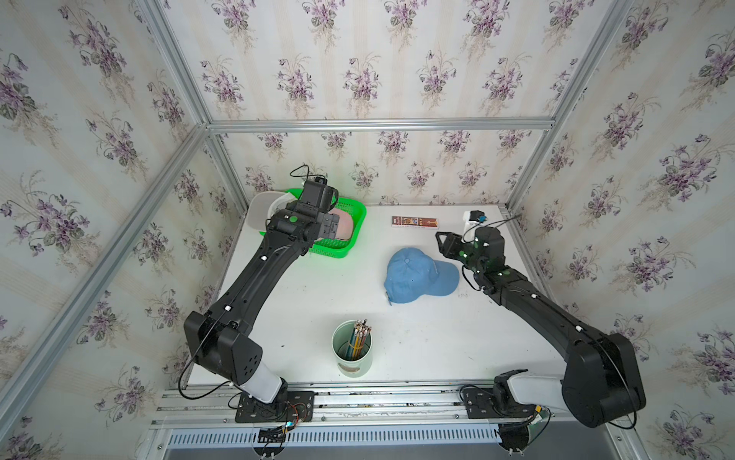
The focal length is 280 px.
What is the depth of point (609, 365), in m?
0.461
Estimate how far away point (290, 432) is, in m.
0.707
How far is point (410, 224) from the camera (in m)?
1.156
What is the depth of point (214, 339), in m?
0.404
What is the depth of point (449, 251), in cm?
75.5
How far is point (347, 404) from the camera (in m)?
0.756
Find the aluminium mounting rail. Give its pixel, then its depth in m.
(384, 404), 0.758 m
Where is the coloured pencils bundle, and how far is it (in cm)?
(362, 329), 69.9 cm
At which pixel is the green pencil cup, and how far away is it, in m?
(355, 368), 0.725 m
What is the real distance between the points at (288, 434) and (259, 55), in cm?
104.3
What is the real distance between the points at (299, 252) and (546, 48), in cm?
91.5
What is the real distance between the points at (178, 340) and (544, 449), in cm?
103.3
